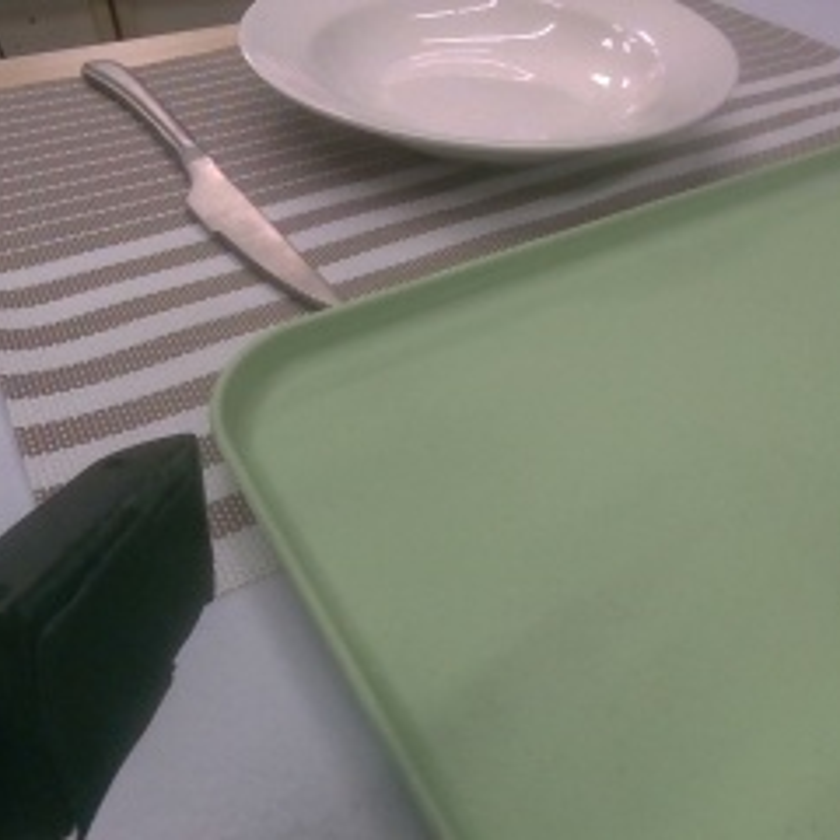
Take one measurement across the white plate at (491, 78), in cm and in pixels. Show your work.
Actual span ≈ 18.4 cm
Edge pixels: (264, 80), (736, 80)
Span in pixels = 736 − 264 = 472 px
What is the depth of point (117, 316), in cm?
23.5
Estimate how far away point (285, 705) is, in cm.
15.6
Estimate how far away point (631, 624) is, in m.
0.17
